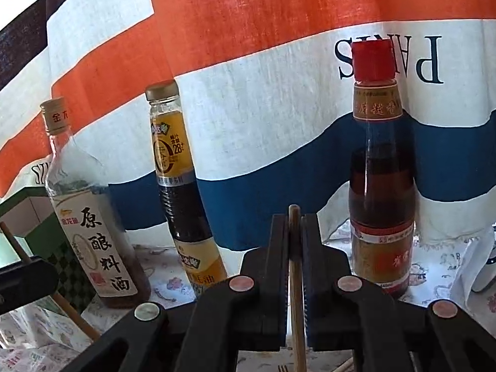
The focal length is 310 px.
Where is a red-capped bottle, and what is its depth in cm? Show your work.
Position in the image: (381, 181)
Edges: (351, 167), (412, 167)
Size in pixels = 412 - 351 = 61 px
Actual size: about 5.3 cm
Depth = focal length * actual size / size in pixels = 310 * 5.3 / 61 = 26.9 cm
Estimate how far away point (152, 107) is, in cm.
24.6
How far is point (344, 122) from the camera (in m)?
0.27
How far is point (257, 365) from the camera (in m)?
0.28
